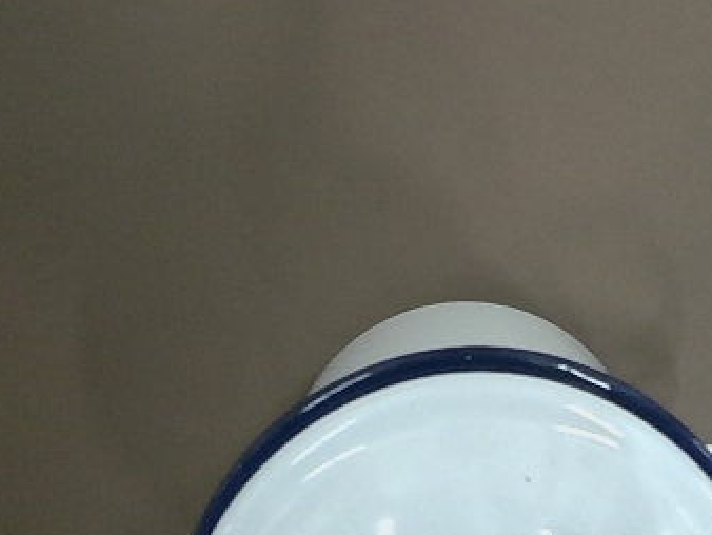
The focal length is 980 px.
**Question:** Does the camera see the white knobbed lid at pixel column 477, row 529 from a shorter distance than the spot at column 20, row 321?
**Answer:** Yes

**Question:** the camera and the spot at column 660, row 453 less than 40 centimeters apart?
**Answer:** Yes

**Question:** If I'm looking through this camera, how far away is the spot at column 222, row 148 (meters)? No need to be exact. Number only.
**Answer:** 0.29

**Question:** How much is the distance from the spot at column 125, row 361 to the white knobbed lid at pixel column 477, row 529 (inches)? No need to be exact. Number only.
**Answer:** 6

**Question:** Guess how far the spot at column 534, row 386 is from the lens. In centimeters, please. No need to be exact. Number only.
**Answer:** 16

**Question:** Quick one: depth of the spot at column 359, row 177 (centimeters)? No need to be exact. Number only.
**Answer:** 29

